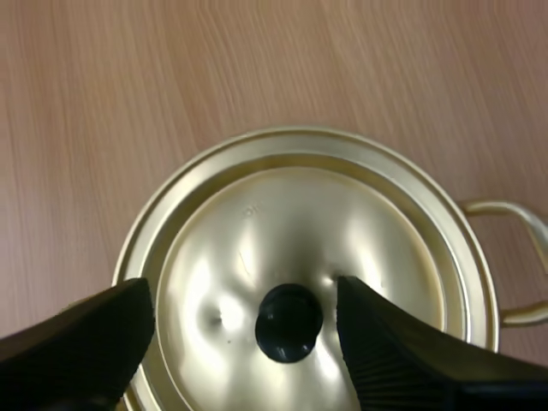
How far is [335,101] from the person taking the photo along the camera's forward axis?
0.760 feet

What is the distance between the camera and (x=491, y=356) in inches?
2.42

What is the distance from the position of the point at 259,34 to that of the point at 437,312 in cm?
21.6

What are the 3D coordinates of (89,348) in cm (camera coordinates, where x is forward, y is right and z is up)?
(8.2, -4.7, -3.6)

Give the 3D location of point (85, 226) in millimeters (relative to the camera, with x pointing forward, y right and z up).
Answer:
(238, -140, -16)

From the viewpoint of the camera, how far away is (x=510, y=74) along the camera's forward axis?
8.74 inches

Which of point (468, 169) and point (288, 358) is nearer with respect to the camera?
point (288, 358)

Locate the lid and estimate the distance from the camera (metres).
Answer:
(300,215), 0.162 metres

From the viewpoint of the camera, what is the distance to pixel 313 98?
0.765ft

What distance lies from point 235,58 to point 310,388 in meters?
0.22

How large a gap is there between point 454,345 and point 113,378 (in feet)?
0.29

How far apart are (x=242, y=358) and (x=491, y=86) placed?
23.1 cm

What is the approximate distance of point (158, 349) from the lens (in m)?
0.16

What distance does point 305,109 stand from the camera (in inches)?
9.17

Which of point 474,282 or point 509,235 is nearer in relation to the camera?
point 474,282

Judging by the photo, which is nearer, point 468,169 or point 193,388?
point 193,388

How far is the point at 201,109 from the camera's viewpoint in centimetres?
24.0

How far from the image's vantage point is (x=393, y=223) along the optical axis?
15.7 centimetres
